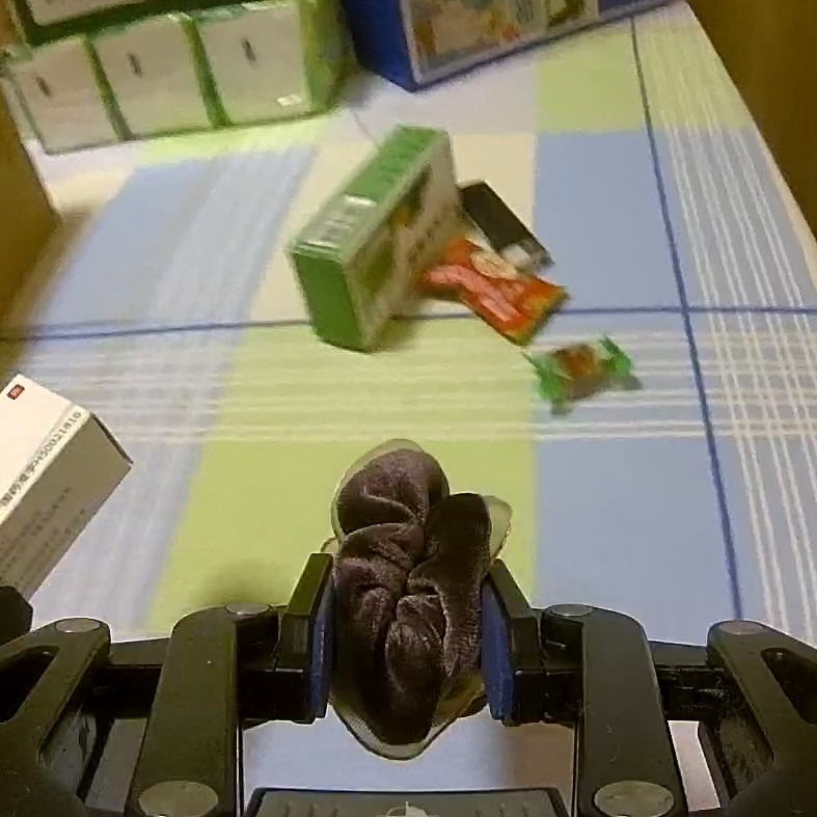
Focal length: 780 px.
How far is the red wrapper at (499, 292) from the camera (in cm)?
39.0
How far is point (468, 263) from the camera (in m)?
0.379
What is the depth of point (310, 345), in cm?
38.3
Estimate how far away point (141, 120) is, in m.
0.554
